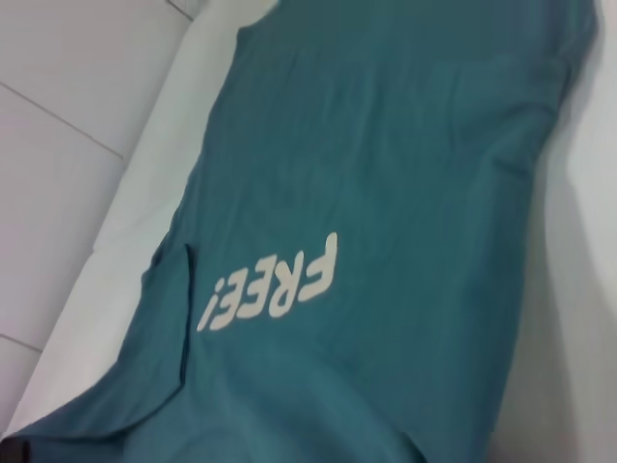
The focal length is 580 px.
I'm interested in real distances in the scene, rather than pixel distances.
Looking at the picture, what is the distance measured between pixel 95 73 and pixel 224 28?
0.32m

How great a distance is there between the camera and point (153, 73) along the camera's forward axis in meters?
1.25

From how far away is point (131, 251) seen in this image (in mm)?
834

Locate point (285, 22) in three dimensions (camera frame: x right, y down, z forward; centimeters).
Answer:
(-3.5, -26.8, 74.5)

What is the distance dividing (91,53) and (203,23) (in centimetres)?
23.2

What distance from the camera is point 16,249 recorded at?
1013 millimetres

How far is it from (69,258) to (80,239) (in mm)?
42

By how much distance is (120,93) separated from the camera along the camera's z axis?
47.23 inches

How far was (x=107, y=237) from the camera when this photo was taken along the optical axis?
3.306 feet

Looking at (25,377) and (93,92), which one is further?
(93,92)

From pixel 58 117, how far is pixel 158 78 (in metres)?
0.23

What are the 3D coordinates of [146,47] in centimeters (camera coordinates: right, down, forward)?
(-35.5, -39.6, 124.9)

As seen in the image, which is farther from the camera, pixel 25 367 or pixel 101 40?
pixel 101 40

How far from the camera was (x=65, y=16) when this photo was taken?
3.776ft

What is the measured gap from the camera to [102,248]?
1.00m

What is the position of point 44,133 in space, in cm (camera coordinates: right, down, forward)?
(-49.3, -18.6, 108.4)

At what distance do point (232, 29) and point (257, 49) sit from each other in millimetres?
219

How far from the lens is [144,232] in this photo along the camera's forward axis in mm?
826

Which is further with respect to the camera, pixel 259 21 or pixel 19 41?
pixel 19 41

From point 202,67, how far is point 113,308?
0.47 meters

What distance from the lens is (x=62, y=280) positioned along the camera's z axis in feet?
3.47
